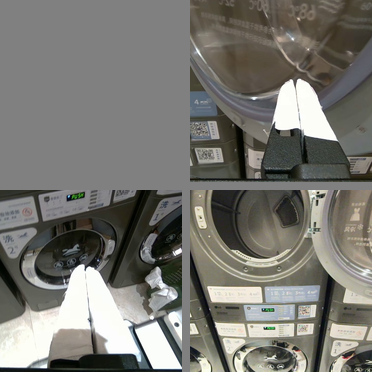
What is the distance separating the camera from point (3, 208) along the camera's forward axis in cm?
52.5

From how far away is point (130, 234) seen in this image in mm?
997

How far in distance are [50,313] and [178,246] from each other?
41.87 inches

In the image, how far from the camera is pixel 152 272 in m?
1.288

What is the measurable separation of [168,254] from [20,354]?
129.6 cm

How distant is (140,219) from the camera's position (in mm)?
888

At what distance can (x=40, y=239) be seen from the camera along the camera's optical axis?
0.711 meters

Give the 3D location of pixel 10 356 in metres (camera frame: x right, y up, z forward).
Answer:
(-0.594, -0.559, 1.162)

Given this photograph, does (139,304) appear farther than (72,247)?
Yes

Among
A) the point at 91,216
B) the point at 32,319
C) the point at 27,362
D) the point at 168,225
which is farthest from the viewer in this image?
the point at 32,319

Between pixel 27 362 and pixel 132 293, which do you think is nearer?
pixel 27 362

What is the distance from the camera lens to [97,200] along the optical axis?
0.659m

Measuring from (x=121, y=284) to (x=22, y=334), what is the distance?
0.911 m

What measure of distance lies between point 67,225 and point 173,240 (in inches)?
29.88

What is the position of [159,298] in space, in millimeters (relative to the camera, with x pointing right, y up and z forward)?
(471, -126, 1230)

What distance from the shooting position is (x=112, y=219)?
0.795m

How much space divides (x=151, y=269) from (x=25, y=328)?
1103 mm

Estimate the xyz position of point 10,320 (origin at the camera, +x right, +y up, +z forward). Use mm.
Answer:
(-651, -321, 1276)

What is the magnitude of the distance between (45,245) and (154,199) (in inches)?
20.94

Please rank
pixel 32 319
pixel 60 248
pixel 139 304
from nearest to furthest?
pixel 60 248 → pixel 32 319 → pixel 139 304

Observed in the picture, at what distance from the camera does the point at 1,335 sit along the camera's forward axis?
1216 millimetres

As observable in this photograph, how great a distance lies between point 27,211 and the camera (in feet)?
1.857
